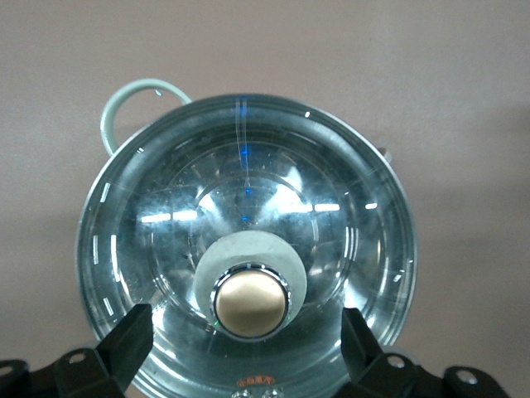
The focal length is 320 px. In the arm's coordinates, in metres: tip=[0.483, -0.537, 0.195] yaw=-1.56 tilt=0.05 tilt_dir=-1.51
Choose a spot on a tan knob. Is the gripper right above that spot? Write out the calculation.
Tan knob: pixel (251, 298)
Where the gripper would land: (247, 318)
Error right in the picture ≈ 0.003 m
Error up in the picture ≈ 0.011 m
Picture right, in the arm's axes = (cos(yaw), sin(yaw)) = (cos(-1.56), sin(-1.56)) = (0.011, -1.000)
Picture up, in the arm's axes = (-sin(yaw), cos(yaw)) = (1.000, 0.011)
Move = error right × picture right + error up × picture up = 0.003 × (0.011, -1.000) + 0.011 × (1.000, 0.011) = (0.011, -0.003) m
Target = tip + move = (0.483, -0.537) + (0.011, -0.003) = (0.494, -0.540) m
Distance to move = √(0.011² + (-0.003)²) = 0.011 m
Lined up (within 0.02 m)? 0.011 < 0.02, so yes
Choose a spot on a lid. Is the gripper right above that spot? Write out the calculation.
Lid: pixel (306, 207)
Where the gripper would land: (247, 318)
Error right in the picture ≈ 0.046 m
Error up in the picture ≈ 0.051 m
Picture right, in the arm's axes = (cos(yaw), sin(yaw)) = (cos(-1.56), sin(-1.56)) = (0.011, -1.000)
Picture up, in the arm's axes = (-sin(yaw), cos(yaw)) = (1.000, 0.011)
Move = error right × picture right + error up × picture up = 0.046 × (0.011, -1.000) + 0.051 × (1.000, 0.011) = (0.052, -0.045) m
Target = tip + move = (0.483, -0.537) + (0.052, -0.045) = (0.535, -0.582) m
Distance to move = √(0.052² + (-0.045)²) = 0.069 m
Lined up (within 0.02 m)? 0.069 ≥ 0.02, so no
